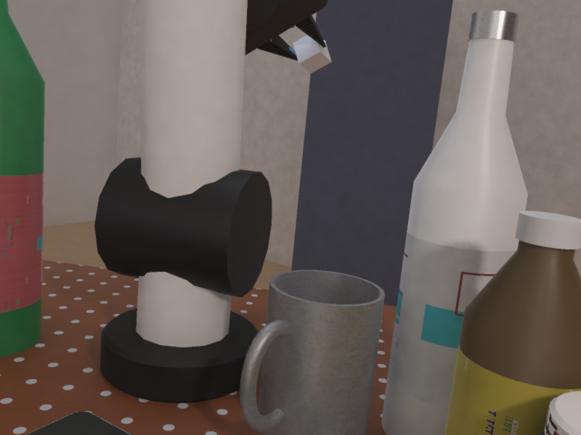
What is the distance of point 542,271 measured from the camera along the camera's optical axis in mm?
261

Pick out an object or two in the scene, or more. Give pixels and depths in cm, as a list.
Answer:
- mug (314,356): 34.7 cm
- cube (311,54): 73.3 cm
- bottle (455,232): 35.2 cm

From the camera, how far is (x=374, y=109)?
7.461ft

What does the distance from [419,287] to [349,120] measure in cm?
198.3

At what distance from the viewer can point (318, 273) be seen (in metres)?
0.416

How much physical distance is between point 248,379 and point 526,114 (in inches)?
107.17

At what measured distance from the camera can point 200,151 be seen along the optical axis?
1.329 ft

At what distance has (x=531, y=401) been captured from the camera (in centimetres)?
25.4

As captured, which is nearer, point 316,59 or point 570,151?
point 316,59

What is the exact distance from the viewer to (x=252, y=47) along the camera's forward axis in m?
0.679

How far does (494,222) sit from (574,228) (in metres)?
0.090

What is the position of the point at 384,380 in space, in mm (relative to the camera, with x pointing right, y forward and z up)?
(84, 488, -146)

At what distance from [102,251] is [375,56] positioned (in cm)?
199.7

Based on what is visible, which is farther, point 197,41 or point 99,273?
point 99,273

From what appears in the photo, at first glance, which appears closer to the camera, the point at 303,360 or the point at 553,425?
the point at 553,425

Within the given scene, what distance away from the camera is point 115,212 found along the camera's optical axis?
419 mm

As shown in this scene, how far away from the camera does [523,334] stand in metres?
0.254

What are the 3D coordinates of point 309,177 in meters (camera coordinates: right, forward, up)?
(0.083, 2.356, 0.173)
